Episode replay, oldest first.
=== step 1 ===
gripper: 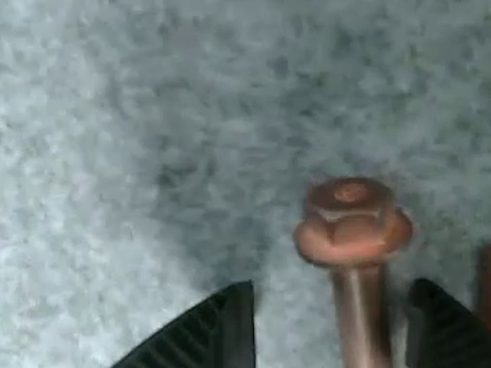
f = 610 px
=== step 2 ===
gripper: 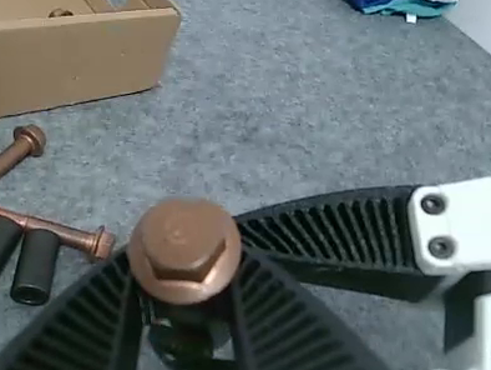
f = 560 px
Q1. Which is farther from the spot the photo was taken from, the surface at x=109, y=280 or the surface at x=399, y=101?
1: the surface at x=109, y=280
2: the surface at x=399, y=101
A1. 2

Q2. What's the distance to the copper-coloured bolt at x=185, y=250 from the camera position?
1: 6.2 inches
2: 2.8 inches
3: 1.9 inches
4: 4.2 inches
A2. 4

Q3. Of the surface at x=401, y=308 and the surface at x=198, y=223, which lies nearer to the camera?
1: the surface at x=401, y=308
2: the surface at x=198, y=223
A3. 2

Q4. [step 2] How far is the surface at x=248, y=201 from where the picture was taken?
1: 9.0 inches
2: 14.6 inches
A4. 2

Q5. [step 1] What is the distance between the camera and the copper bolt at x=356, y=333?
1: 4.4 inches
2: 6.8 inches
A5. 1

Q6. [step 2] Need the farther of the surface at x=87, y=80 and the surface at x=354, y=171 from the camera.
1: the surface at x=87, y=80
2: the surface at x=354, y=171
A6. 2

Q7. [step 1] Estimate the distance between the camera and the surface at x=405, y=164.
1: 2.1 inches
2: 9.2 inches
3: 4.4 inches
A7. 3

